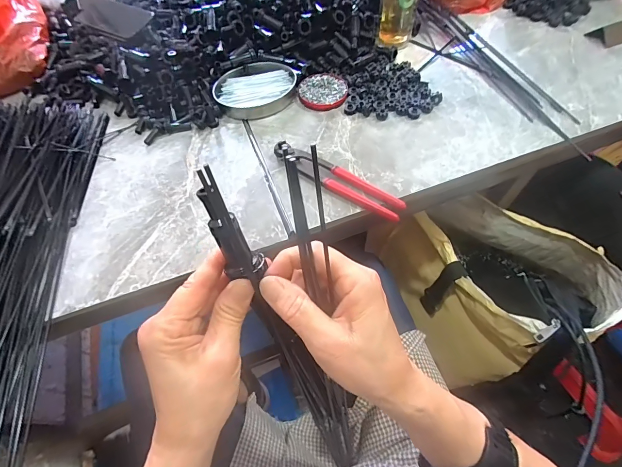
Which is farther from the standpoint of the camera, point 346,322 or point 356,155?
point 356,155

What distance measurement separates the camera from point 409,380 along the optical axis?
0.224 meters

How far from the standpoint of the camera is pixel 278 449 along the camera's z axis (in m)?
0.473

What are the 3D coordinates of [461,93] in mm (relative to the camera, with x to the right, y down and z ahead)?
(246, -228, 544)

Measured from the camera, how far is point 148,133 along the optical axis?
20.44 inches

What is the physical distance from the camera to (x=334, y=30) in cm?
59.1

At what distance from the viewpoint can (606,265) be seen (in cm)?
48.5

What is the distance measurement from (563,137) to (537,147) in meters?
0.040

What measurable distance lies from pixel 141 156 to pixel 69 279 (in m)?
0.203

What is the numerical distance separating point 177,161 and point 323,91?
260 mm

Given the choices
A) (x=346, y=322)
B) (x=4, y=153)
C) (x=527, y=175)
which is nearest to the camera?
(x=346, y=322)

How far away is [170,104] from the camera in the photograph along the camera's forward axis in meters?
0.528

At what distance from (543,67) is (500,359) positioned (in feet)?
1.674

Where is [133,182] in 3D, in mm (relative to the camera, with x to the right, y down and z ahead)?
(-253, -72, 473)

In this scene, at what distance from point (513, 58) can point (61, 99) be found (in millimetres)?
776

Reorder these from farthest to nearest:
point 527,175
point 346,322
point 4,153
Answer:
1. point 527,175
2. point 4,153
3. point 346,322

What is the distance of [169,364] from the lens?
211 mm

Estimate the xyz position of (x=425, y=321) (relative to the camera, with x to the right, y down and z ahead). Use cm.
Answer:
(23.2, 17.7, 67.2)

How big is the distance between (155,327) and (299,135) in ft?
1.229

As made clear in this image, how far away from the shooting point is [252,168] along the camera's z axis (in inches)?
19.00

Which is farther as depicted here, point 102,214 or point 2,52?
point 2,52

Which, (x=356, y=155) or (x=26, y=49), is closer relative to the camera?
(x=356, y=155)

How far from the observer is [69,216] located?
435mm
